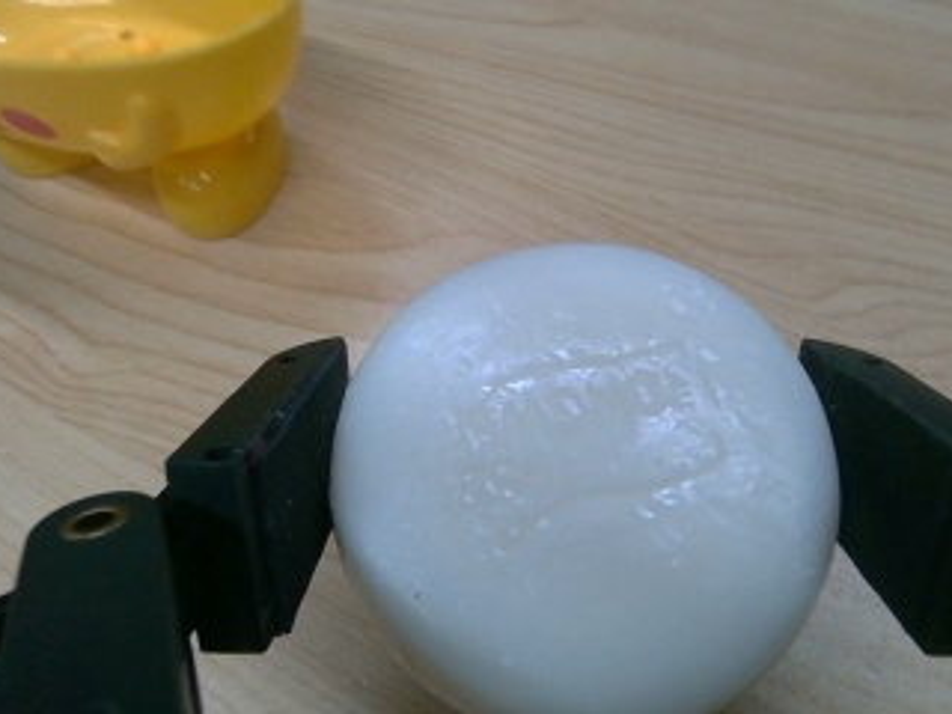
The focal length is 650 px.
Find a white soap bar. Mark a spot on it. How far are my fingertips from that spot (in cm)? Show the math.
Where the fingertips would meet: pixel (567, 394), depth ≈ 11.2 cm
White soap bar: pixel (584, 498), depth ≈ 7.3 cm
Forward = object depth − fingertip depth = 7.3 − 11.2 = -3.9 cm
Right of the fingertips ≈ -0.1 cm
Down from the fingertips ≈ 1.0 cm
Straight-line distance = √(forward² + right² + down²) = √((-3.9)² + (-0.1)² + 1.0²) = 4.0 cm
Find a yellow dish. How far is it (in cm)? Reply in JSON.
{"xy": [126, 81], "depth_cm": 12.6}
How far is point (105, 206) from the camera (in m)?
0.178
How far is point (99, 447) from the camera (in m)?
0.142
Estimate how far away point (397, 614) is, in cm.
7.3
